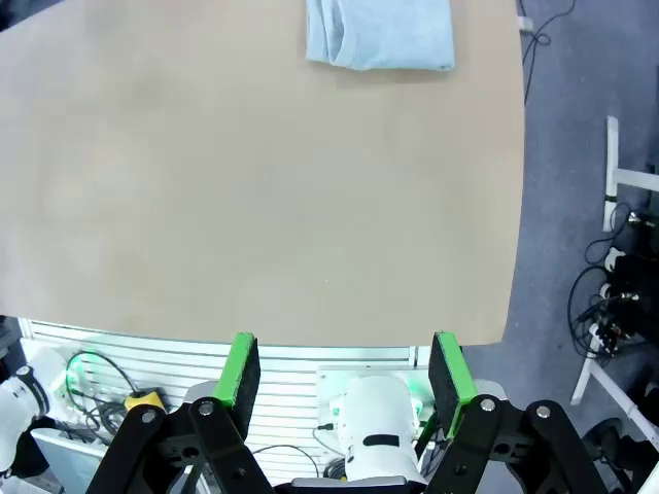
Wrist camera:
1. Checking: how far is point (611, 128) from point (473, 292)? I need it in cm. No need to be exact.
130
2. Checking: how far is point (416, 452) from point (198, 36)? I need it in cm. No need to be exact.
76
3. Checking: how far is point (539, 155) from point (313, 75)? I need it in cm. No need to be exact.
117
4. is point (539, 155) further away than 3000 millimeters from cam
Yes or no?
no
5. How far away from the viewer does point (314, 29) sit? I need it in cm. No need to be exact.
41
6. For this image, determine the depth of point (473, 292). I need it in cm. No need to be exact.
51
